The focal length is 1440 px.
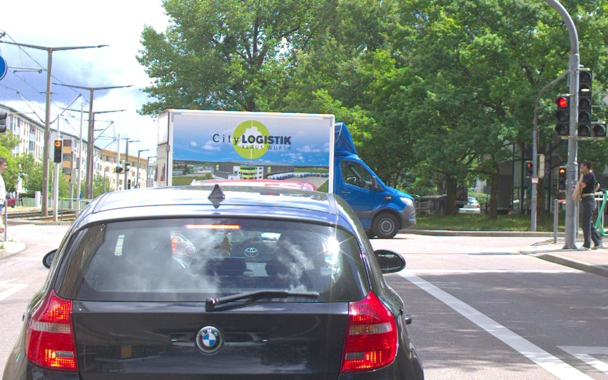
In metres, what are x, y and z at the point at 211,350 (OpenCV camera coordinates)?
(-0.33, 0.58, 5.23)

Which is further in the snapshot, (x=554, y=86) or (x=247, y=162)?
(x=554, y=86)

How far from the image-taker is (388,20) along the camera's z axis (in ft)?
226

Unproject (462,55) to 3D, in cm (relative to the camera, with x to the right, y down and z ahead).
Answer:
(642, -542, 5851)

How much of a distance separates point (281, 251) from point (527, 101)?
2321 inches

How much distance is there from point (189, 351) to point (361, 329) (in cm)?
67

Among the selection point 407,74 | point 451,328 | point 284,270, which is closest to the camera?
point 284,270

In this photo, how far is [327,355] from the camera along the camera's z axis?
5378 millimetres

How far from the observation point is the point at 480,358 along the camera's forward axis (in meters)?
12.1

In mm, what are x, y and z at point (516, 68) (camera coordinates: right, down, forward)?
(9189, -5198, 62430)

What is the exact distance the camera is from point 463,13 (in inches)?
2314

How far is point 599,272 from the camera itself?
76.3 ft

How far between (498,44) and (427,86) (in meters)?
7.08

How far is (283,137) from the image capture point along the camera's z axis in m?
38.0

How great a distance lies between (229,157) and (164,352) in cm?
3253

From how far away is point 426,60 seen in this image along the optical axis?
65.8m

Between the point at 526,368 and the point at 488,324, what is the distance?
3447 millimetres

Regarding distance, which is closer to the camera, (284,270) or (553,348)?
(284,270)

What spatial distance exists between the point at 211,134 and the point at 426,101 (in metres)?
26.3

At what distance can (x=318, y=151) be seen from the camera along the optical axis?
38178 millimetres

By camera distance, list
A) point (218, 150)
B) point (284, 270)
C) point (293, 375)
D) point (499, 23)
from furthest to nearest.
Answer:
point (499, 23), point (218, 150), point (284, 270), point (293, 375)

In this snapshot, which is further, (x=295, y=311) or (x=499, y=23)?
(x=499, y=23)

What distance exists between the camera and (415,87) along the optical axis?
6343 centimetres
